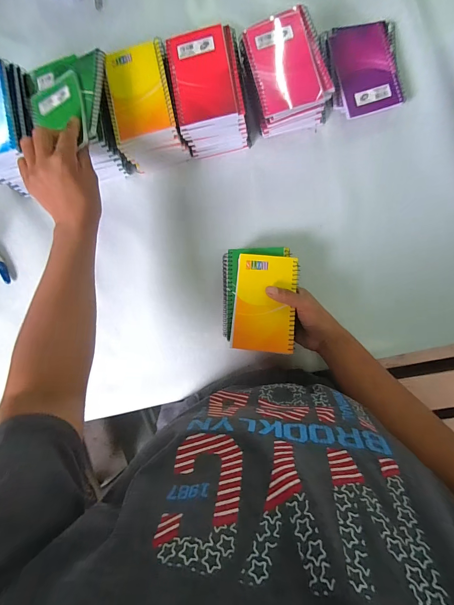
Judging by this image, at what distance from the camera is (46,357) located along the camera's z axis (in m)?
0.296

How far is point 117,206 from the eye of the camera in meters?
0.497

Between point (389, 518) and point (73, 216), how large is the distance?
0.407 metres

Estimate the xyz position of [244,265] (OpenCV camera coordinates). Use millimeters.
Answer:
(24, -51, 407)

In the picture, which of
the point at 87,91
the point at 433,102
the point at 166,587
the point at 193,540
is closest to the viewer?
the point at 166,587

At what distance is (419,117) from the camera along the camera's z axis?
17.86 inches

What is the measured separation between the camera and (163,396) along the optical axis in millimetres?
463

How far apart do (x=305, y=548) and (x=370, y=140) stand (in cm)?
52.7

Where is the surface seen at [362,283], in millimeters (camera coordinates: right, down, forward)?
(206, -29, 450)

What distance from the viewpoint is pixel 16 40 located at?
22.24 inches

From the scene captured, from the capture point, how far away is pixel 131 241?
1.606 feet

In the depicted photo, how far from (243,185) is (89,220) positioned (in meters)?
0.242

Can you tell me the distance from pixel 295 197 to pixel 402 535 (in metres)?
0.426

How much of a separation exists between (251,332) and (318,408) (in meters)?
0.136

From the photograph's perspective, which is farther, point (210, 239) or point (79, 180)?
point (210, 239)

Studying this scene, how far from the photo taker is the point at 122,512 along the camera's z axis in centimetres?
18.6

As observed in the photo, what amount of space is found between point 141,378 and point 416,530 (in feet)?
1.263

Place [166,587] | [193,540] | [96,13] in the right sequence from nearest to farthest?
[166,587] < [193,540] < [96,13]

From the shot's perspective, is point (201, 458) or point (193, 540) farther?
point (201, 458)

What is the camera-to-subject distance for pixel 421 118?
1.488 ft

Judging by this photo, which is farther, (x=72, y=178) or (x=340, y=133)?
(x=340, y=133)

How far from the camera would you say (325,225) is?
463 millimetres

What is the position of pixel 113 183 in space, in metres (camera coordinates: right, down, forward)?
(-0.191, -0.200, 0.495)
